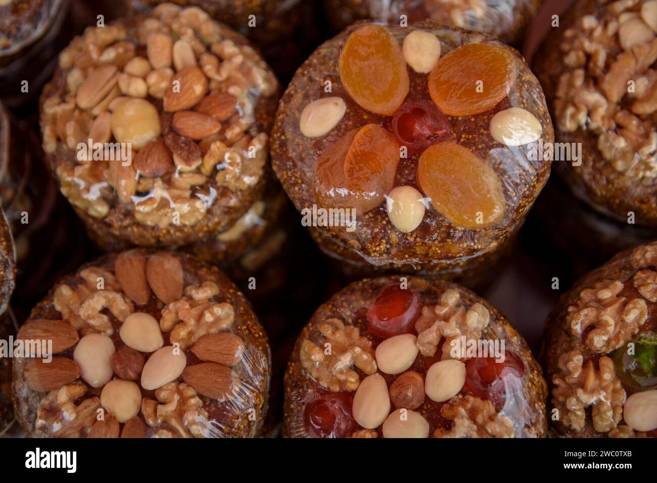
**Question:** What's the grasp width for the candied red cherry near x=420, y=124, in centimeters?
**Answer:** approximately 2.2 centimeters

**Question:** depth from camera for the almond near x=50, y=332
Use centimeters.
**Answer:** approximately 32.8 centimeters

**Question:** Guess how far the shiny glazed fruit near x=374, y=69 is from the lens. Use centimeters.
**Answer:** approximately 32.7 centimeters

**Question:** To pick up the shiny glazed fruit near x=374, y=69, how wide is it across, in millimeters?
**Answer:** approximately 25 millimeters

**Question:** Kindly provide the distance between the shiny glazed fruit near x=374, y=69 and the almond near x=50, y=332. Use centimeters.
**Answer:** approximately 15.8 centimeters

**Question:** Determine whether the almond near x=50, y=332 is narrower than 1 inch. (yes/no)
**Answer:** yes

